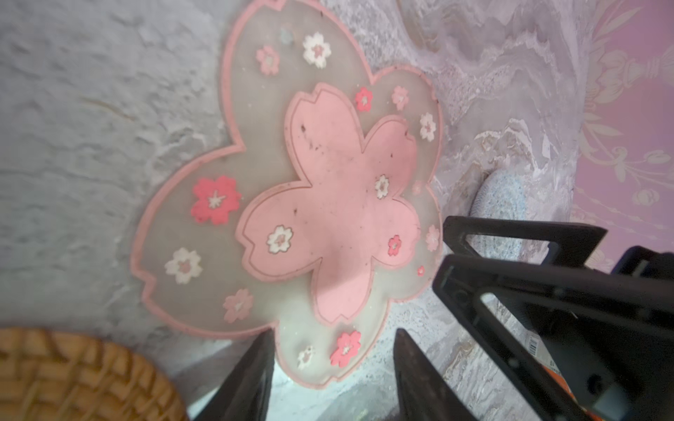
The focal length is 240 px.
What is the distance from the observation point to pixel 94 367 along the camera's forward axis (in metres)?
0.06

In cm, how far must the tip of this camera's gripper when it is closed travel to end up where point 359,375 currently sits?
5.5

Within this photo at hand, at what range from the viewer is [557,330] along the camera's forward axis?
0.428ft

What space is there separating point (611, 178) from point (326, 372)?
505 millimetres

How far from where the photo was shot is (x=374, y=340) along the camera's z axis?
0.14 metres

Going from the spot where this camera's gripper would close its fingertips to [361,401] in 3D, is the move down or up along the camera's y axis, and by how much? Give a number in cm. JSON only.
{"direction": "down", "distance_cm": 5.5}

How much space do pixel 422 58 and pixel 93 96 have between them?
0.14 m

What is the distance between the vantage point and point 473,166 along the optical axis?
0.571ft

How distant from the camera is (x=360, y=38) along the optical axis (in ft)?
0.34

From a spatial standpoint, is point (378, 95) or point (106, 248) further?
point (378, 95)

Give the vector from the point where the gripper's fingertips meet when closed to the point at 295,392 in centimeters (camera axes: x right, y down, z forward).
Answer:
(-1.8, 3.0, 1.4)

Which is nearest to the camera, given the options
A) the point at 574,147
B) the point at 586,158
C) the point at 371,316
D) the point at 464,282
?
the point at 464,282

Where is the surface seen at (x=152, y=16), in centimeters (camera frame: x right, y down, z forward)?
(-5.0, -4.9, 6.5)

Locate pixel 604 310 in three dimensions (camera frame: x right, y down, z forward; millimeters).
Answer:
(72, 26, 62)

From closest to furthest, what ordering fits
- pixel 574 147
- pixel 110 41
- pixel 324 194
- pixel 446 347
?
pixel 110 41, pixel 324 194, pixel 446 347, pixel 574 147

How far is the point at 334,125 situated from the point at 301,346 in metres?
0.09

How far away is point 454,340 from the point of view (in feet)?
0.63

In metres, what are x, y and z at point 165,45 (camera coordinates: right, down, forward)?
(-0.048, -0.043, 0.067)

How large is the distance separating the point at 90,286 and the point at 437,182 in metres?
0.16

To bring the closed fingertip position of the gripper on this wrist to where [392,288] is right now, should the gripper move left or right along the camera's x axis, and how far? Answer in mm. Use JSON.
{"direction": "right", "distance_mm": 34}

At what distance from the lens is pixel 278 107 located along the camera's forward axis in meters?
0.09

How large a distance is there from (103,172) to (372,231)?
0.10m

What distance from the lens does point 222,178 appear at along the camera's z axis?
0.262 ft

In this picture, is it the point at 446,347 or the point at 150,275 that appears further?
the point at 446,347

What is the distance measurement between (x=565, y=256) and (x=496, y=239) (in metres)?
0.07

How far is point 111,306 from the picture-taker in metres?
0.07

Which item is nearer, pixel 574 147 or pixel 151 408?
pixel 151 408
